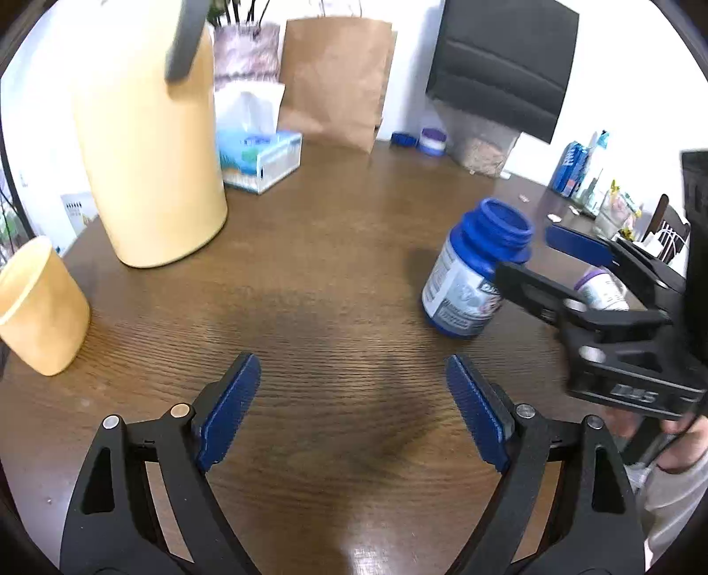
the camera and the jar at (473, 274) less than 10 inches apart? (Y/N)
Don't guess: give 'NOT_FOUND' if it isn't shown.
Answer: Y
